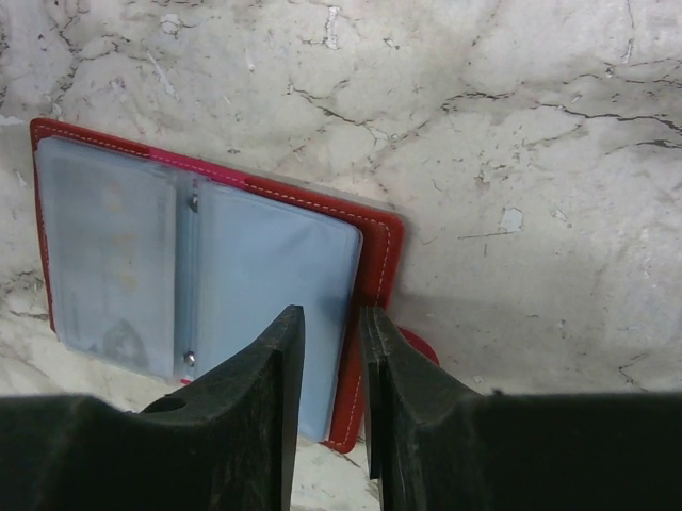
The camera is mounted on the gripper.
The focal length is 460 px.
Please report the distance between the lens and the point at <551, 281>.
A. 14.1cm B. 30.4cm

A. 14.1cm

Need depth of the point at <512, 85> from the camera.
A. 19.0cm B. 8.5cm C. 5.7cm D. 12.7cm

D. 12.7cm

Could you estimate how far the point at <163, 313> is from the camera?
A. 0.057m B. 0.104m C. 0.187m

C. 0.187m

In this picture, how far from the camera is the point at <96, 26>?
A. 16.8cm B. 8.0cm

A. 16.8cm

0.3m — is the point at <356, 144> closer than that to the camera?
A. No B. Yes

B. Yes

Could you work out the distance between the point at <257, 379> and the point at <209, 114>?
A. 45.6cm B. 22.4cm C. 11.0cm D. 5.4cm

C. 11.0cm

